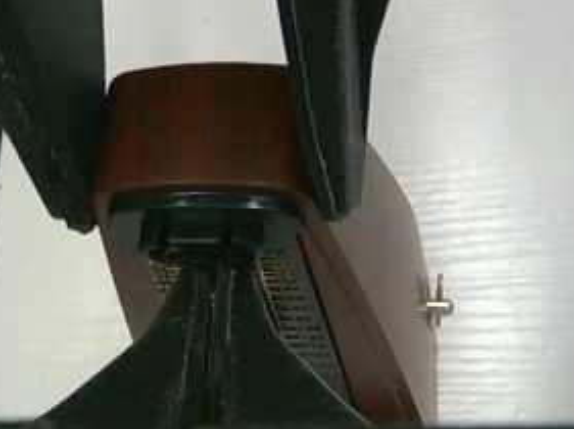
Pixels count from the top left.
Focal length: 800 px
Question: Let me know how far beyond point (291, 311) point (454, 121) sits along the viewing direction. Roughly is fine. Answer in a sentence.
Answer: Point (454, 121) is farther by 183 mm.

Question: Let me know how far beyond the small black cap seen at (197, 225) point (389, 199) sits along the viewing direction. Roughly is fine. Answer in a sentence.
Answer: Point (389, 199) is farther by 89 mm.

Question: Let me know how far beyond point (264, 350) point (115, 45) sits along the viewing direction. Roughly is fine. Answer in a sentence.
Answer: Point (115, 45) is farther by 282 mm.

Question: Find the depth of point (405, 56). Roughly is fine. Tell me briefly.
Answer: Roughly 361 mm.

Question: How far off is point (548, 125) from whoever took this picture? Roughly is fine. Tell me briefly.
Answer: Maybe 340 mm.

